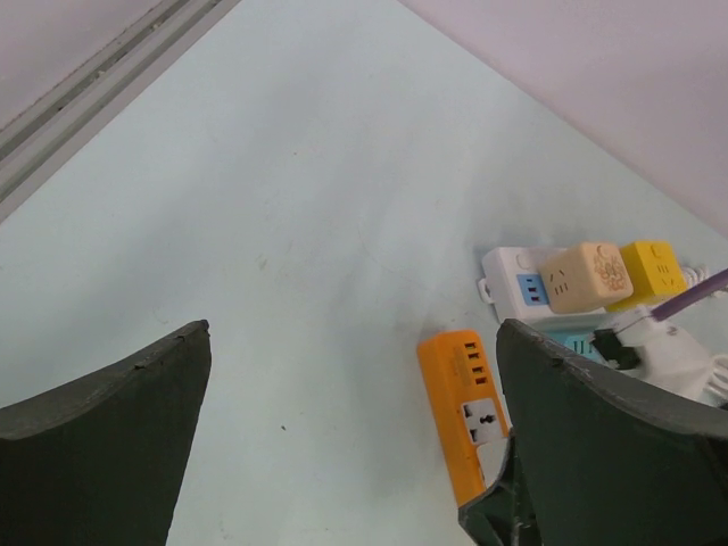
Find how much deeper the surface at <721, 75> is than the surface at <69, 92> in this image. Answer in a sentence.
Depth-wise, the surface at <721, 75> exceeds the surface at <69, 92> by 17.4 centimeters.
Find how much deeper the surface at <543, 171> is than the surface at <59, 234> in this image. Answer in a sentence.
Depth-wise, the surface at <543, 171> exceeds the surface at <59, 234> by 28.9 centimeters.
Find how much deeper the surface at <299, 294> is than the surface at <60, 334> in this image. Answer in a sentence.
Depth-wise, the surface at <299, 294> exceeds the surface at <60, 334> by 9.0 centimeters.
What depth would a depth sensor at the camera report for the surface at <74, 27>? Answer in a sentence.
The estimated depth of the surface at <74, 27> from the camera is 42.7 centimeters.
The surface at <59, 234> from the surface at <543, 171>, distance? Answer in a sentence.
The distance from the surface at <59, 234> to the surface at <543, 171> is 55.3 centimeters.
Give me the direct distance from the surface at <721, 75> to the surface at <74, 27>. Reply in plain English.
Straight-line distance, the surface at <721, 75> to the surface at <74, 27>: 73.0 centimeters.
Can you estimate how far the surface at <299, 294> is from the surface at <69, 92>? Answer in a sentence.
The 3D distance between the surface at <69, 92> and the surface at <299, 294> comes to 28.2 centimeters.
